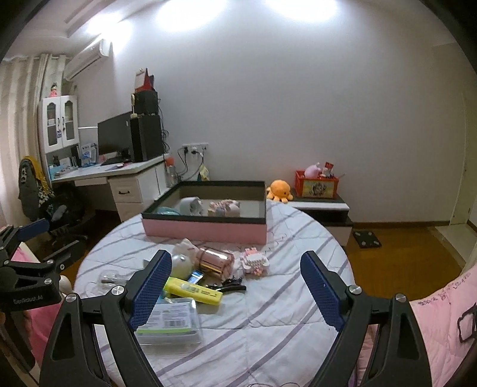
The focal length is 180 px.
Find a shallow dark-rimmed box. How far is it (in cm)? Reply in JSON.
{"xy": [247, 229], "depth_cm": 34.9}
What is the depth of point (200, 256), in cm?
27.8
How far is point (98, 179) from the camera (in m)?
1.149
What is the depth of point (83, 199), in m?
1.702
